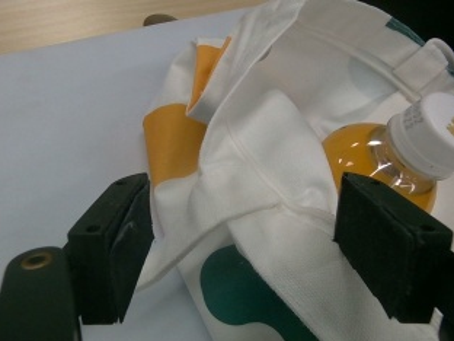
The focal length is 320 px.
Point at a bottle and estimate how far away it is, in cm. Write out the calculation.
Position in the image: (408, 152)
Endpoints: (395, 115), (431, 209)
Span in pixels = sqrt((431 - 395)^2 + (209 - 115)^2) = 101 px
Real span ≈ 4.0 cm
Depth = focal length * real span / span in pixels = 320 * 4.0 / 101 = 12.7 cm
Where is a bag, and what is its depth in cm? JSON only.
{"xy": [271, 115], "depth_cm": 14.3}
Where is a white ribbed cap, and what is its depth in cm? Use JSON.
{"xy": [440, 136], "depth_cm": 11.3}
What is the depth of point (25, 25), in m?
0.328
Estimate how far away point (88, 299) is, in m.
0.072
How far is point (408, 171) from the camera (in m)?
0.128
